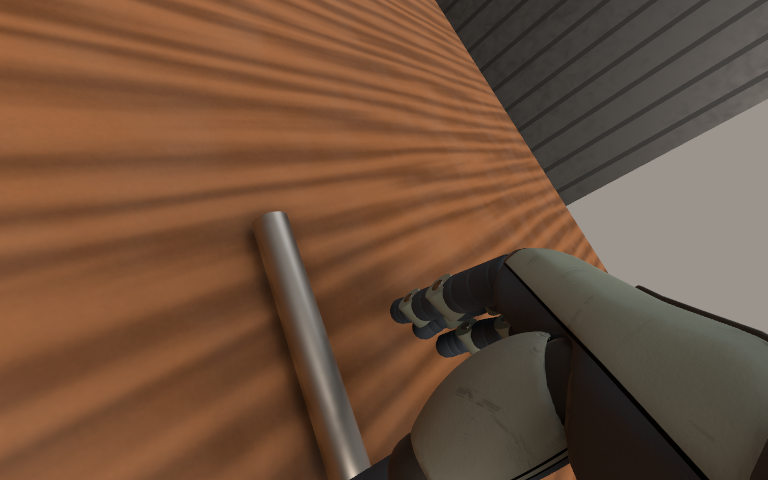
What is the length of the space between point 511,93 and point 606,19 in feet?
2.173

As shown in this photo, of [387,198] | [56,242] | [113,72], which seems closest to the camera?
[56,242]

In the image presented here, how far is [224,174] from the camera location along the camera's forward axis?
17.8 centimetres

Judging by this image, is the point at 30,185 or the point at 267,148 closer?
the point at 30,185

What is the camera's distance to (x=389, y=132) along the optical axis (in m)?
0.316

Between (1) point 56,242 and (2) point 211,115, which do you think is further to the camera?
(2) point 211,115

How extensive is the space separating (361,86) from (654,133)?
2.692m

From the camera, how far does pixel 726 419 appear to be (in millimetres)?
49

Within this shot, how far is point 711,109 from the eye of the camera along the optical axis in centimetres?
221.8

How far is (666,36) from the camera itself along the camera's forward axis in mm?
2246

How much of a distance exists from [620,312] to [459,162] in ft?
1.114

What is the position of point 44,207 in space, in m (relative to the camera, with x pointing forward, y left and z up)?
(0.122, 0.105, 0.010)

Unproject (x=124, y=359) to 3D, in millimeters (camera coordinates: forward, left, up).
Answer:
(118, 78, -36)

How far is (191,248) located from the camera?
0.492ft

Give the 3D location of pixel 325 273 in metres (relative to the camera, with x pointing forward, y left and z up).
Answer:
(0.193, 0.029, -0.016)

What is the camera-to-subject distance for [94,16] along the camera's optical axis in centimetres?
16.8

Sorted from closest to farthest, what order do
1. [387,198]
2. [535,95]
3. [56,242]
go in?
[56,242] < [387,198] < [535,95]

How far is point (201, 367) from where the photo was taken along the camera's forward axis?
0.435ft

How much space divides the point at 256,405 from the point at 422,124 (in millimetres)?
300

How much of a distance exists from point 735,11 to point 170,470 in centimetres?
302.7

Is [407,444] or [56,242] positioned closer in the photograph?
[407,444]

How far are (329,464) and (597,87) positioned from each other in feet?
9.508

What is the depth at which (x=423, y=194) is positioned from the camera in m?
0.307
